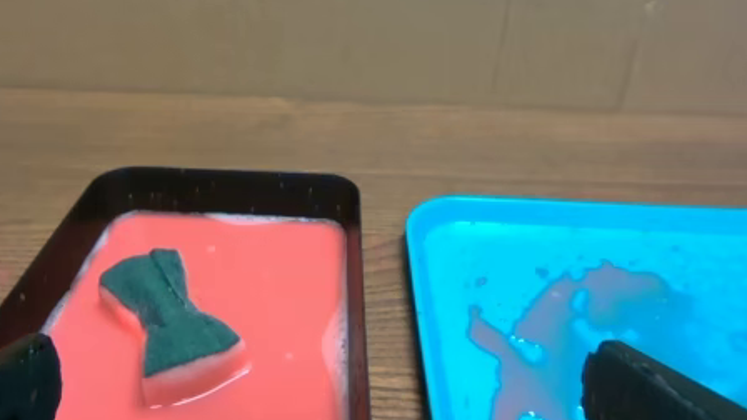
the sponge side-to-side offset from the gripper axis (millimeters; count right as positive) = -64
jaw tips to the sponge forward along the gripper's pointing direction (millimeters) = 132
